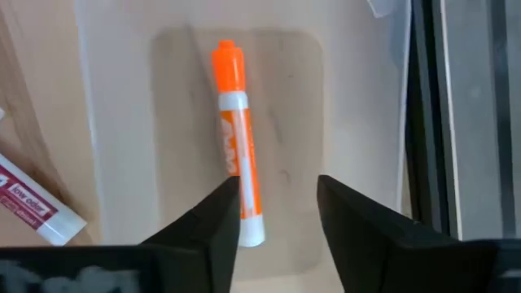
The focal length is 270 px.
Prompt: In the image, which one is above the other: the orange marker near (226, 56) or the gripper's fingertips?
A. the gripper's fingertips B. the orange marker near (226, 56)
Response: B.

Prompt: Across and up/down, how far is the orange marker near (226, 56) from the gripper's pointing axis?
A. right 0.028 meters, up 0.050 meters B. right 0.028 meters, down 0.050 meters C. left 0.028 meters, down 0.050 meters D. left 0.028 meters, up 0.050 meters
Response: D.

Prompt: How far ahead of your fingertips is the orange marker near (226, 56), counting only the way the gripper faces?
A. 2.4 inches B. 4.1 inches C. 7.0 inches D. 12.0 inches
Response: A.

